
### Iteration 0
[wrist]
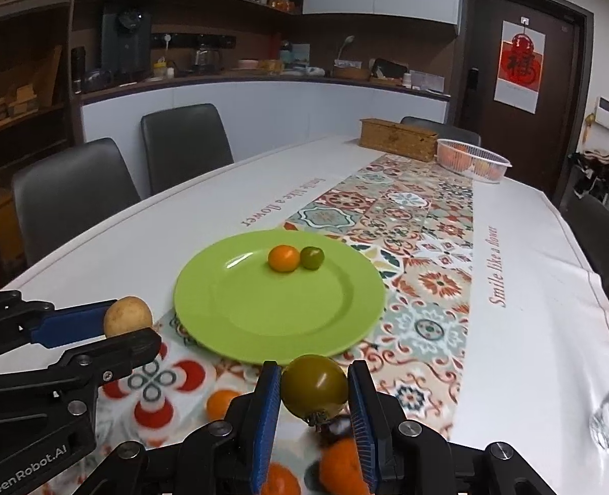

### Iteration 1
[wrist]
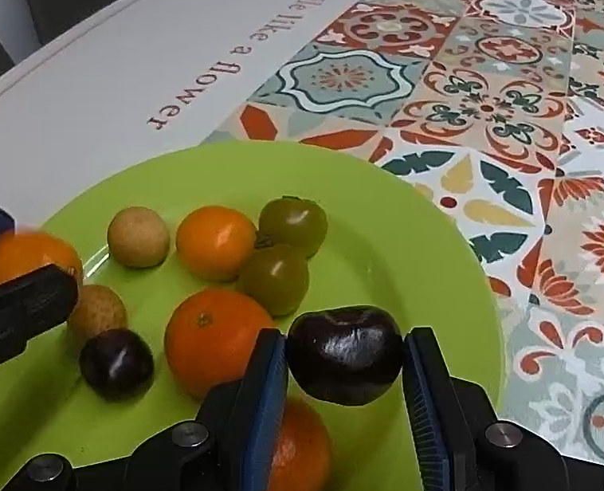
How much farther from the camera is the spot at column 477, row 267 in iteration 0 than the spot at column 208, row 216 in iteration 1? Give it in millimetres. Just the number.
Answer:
203
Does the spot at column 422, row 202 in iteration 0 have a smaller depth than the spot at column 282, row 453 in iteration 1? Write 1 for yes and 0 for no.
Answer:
0
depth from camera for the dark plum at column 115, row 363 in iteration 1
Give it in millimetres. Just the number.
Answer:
165
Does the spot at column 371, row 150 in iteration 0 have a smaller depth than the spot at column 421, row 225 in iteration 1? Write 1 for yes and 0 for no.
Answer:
0
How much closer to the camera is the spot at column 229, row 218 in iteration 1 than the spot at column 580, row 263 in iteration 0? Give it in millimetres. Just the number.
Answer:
259
